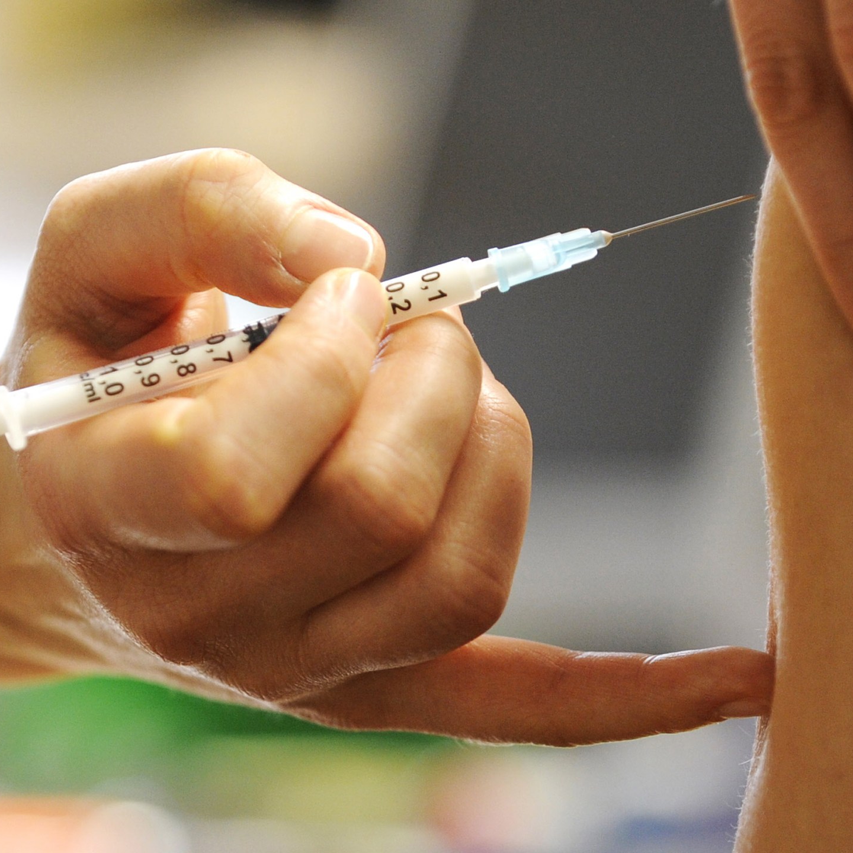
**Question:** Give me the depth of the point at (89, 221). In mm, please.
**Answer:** Looks like 234mm.

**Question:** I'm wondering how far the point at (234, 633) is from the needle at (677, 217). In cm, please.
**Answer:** They're about 9.7cm apart.

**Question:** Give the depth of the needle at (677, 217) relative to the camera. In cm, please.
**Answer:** The needle at (677, 217) sits about 21.0cm away.

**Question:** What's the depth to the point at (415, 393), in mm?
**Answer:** Looks like 208mm.

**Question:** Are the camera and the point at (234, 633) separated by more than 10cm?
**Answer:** Yes.

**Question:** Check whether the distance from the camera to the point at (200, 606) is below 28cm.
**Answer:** Yes.

